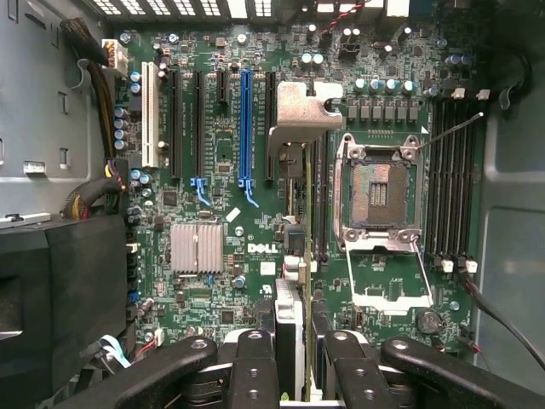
For a 77 millimetres opening, is the heatsink near x=196, y=243 narrow enough? True or false?
true
Roughly how far is the heatsink near x=196, y=243 from the motherboard near x=222, y=210 in the actual scene?
roughly 36 millimetres
